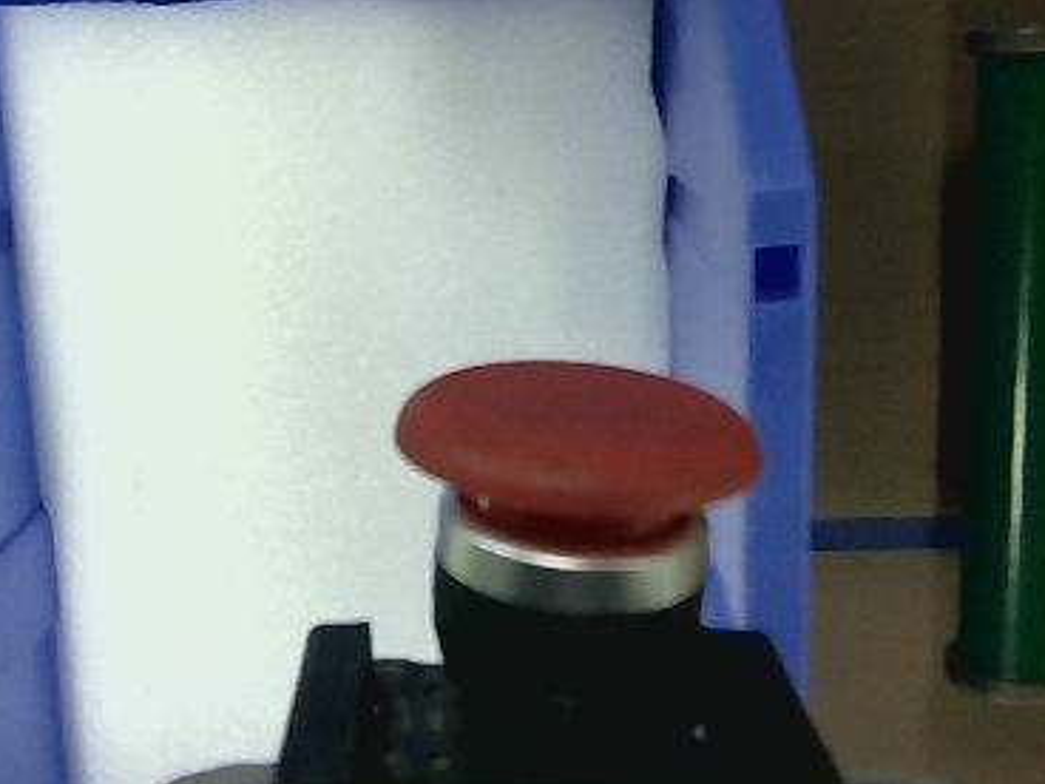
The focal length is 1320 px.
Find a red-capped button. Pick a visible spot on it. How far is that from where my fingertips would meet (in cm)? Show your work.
Where the fingertips would meet: pixel (555, 702), depth ~ 16.0 cm
Red-capped button: pixel (563, 453), depth ~ 13.9 cm
Forward = object depth - fingertip depth = 13.9 - 16.0 = -2.1 cm
Right of the fingertips ~ -0.1 cm
Down from the fingertips ~ -3.4 cm
Total distance = sqrt(forward**2 + right**2 + down**2) = sqrt((-2.1)**2 + (-0.1)**2 + (-3.4)**2) = 4.0 cm
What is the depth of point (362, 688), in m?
0.141
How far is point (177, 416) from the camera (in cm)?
35.2
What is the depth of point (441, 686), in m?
0.141
